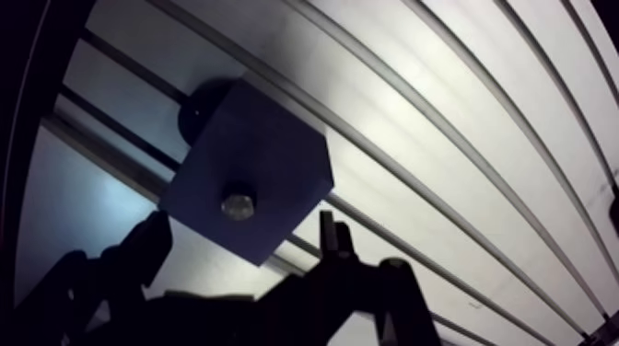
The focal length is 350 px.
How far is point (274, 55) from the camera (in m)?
0.222
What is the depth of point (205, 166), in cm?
18.3
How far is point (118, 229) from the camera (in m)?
0.276
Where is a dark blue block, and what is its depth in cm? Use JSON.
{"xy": [259, 149], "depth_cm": 18.0}
